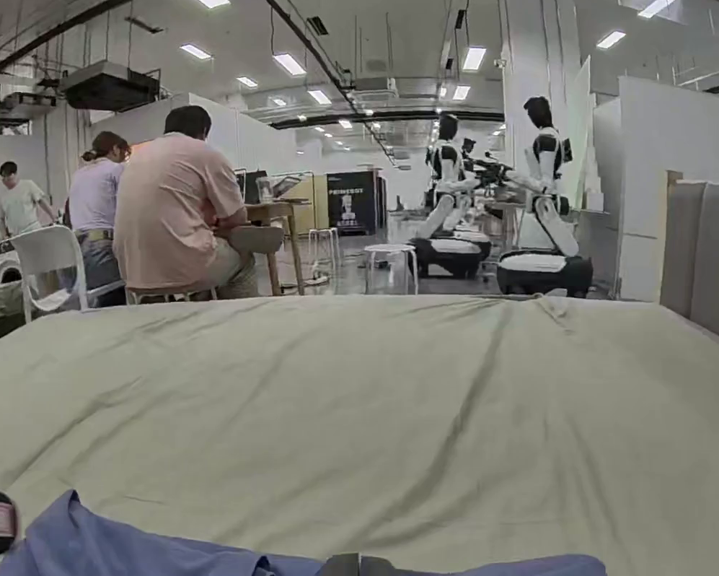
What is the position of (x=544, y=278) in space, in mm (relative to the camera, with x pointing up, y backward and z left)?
(102, -2650, -1262)

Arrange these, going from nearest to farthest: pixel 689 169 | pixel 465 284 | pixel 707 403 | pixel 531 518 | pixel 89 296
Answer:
pixel 531 518, pixel 707 403, pixel 89 296, pixel 689 169, pixel 465 284

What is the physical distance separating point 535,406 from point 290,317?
21.82 inches

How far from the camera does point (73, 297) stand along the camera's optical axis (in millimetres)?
1500

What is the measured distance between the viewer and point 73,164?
18.968 ft

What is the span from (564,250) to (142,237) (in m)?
2.665

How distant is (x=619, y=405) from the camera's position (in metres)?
0.432

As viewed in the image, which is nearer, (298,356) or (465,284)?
(298,356)

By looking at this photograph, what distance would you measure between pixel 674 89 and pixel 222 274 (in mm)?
3196

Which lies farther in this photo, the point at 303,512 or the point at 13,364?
the point at 13,364

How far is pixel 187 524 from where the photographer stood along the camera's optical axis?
0.879ft

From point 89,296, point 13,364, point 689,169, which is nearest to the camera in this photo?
point 13,364

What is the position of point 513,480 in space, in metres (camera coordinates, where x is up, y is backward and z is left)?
(-0.163, -0.313, -0.137)

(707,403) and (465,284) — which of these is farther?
(465,284)

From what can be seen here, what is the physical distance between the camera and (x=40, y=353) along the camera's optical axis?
2.426 feet

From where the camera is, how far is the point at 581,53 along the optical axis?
16.252 feet

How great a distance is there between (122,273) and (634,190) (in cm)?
313.4

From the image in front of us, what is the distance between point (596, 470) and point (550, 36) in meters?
6.219

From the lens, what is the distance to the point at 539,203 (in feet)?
9.071

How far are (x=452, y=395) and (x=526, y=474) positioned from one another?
166 millimetres

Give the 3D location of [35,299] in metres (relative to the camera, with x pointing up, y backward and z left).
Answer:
(0.031, -1.586, 1.543)

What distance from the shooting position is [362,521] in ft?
0.902

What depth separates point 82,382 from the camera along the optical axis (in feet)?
1.856
